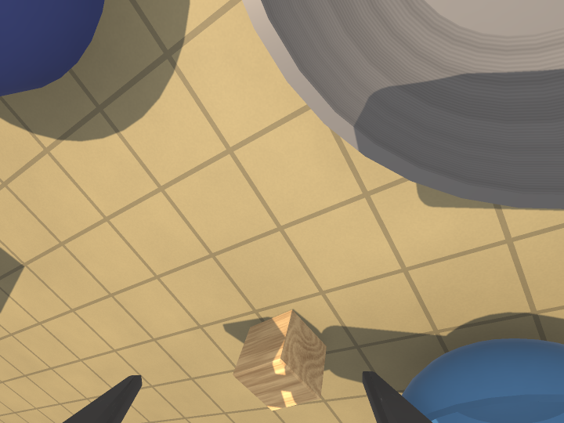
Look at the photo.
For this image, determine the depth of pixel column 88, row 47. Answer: Roughly 10.2 centimeters.
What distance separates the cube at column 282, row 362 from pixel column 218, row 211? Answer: Roughly 6.1 centimeters.
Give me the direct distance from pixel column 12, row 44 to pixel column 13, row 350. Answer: Roughly 22.0 centimeters.
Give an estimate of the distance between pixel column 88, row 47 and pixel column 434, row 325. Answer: Roughly 15.6 centimeters.
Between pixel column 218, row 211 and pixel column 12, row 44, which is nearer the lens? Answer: Pixel column 12, row 44.
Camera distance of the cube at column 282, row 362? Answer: Roughly 12.0 centimeters.
